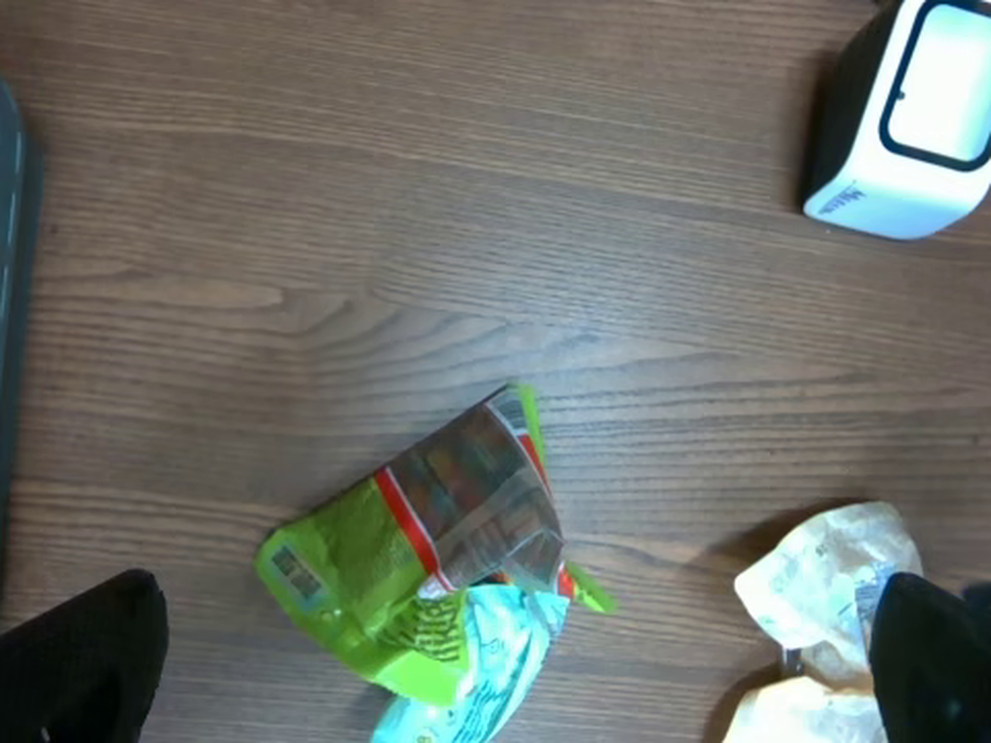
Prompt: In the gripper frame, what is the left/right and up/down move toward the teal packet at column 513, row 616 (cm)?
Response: right: 0.2 centimetres, down: 18.9 centimetres

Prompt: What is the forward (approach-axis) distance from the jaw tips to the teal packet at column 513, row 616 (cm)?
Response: about 18.2 centimetres

